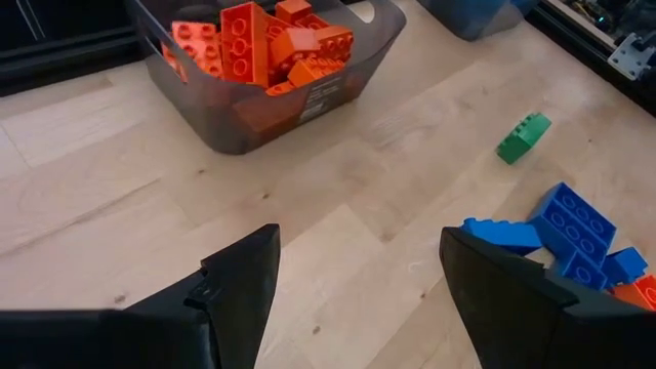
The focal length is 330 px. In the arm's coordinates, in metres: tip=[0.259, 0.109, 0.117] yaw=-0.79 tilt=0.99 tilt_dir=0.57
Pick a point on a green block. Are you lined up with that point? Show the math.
Green block: at (523, 138)
Spot straight below the gripper: (286, 329)
Offset right in the image ≈ 0.219 m
Offset up in the image ≈ 0.184 m
Image right, in the arm's axes = (cos(yaw), sin(yaw)) = (cos(-0.79), sin(-0.79)) = (0.704, -0.710)
Image up, in the arm's axes = (-sin(yaw), cos(yaw)) = (0.710, 0.704)
Move = offset right * image right + offset up * image up = 0.219 * (0.704, -0.710) + 0.184 * (0.710, 0.704) = (0.285, -0.026) m
New position = tip + move = (0.259, 0.109) + (0.285, -0.026) = (0.544, 0.083) m
Distance to move = sqrt(0.285^2 + (-0.026)^2) = 0.286 m
Lined up (within 0.02 m)? 0.286 >= 0.02, so no
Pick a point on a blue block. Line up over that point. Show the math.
Blue block: at (514, 236)
Spot straight below the gripper: (286, 329)
Offset right in the image ≈ 0.171 m
Offset up in the image ≈ 0.072 m
Image right, in the arm's axes = (cos(yaw), sin(yaw)) = (cos(-0.79), sin(-0.79)) = (0.704, -0.710)
Image up, in the arm's axes = (-sin(yaw), cos(yaw)) = (0.710, 0.704)
Move = offset right * image right + offset up * image up = 0.171 * (0.704, -0.710) + 0.072 * (0.710, 0.704) = (0.172, -0.071) m
New position = tip + move = (0.259, 0.109) + (0.172, -0.071) = (0.431, 0.038) m
Distance to move = sqrt(0.172^2 + (-0.071)^2) = 0.186 m
Lined up before the move (within 0.02 m)? 0.186 >= 0.02, so no
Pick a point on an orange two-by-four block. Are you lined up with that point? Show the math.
Orange two-by-four block: at (242, 16)
Spot straight below the gripper: (286, 329)
Offset right in the image ≈ -0.065 m
Offset up in the image ≈ 0.214 m
Image right, in the arm's axes = (cos(yaw), sin(yaw)) = (cos(-0.79), sin(-0.79)) = (0.704, -0.710)
Image up, in the arm's axes = (-sin(yaw), cos(yaw)) = (0.710, 0.704)
Move = offset right * image right + offset up * image up = -0.065 * (0.704, -0.710) + 0.214 * (0.710, 0.704) = (0.106, 0.197) m
New position = tip + move = (0.259, 0.109) + (0.106, 0.197) = (0.365, 0.306) m
Distance to move = sqrt(0.106^2 + 0.197^2) = 0.224 m
Lined up (within 0.02 m)? 0.224 >= 0.02, so no
